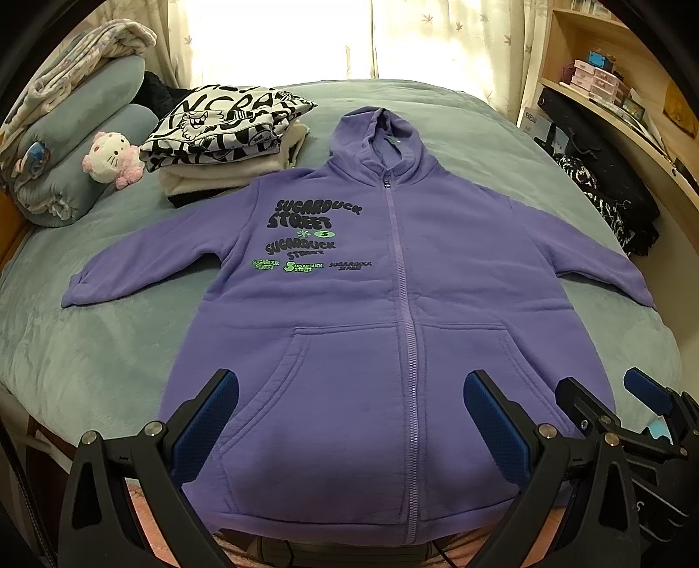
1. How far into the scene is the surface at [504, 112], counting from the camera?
Approx. 97.6 cm.
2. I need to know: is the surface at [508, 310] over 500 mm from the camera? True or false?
False.
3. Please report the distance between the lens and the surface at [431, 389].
Approx. 21.9 cm.
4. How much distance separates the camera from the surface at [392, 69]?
Approx. 97.0 cm.
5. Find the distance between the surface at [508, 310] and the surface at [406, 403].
Approx. 18.1 cm.
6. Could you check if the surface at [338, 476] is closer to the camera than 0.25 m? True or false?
True.
